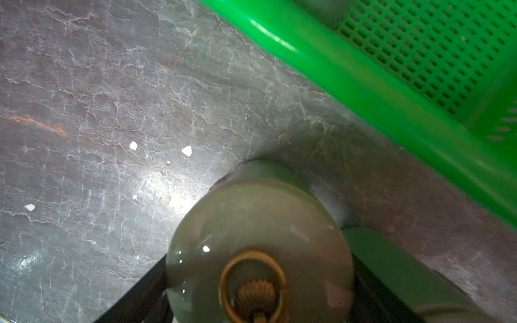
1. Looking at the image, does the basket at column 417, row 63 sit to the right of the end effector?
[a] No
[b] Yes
b
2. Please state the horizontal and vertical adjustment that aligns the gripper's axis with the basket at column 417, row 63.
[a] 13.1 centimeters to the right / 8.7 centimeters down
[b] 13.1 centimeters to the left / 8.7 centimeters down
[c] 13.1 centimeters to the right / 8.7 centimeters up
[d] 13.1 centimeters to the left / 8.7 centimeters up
c
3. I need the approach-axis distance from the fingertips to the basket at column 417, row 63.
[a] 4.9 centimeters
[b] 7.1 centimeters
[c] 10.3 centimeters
c
